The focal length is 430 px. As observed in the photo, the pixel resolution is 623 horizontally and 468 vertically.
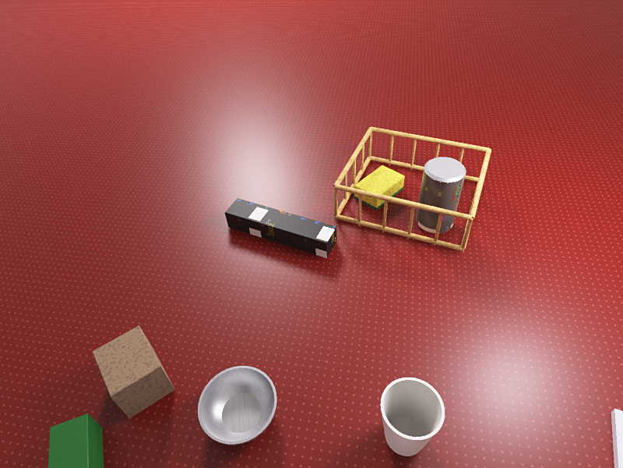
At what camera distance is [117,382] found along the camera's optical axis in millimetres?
521

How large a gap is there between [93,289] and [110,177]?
0.32 m

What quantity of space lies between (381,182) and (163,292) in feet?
1.43

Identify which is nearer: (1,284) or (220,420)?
(220,420)

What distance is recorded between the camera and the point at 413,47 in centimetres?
132.1

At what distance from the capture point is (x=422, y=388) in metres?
0.49

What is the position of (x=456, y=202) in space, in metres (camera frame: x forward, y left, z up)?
(0.715, -0.243, 0.053)

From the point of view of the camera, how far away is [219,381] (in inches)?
21.95

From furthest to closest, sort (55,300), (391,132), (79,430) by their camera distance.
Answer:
(391,132)
(55,300)
(79,430)

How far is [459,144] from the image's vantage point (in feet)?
2.66

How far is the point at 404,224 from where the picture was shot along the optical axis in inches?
30.71

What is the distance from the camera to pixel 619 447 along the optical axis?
48.8 centimetres

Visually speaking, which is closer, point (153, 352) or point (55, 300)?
point (153, 352)

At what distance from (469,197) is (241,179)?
45.8 centimetres

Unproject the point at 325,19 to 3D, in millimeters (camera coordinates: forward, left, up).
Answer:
(1536, -49, 770)

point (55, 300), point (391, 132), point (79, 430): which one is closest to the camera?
point (79, 430)

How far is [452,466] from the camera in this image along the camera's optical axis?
1.626ft

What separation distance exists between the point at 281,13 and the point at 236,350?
4.578 feet

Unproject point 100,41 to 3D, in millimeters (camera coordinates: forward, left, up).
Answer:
(1496, 736, 671)

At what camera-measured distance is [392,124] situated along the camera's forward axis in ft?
3.35

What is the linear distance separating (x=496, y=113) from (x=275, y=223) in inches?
25.29

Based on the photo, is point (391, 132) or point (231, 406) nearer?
point (231, 406)

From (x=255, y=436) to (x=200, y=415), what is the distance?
7.4 cm
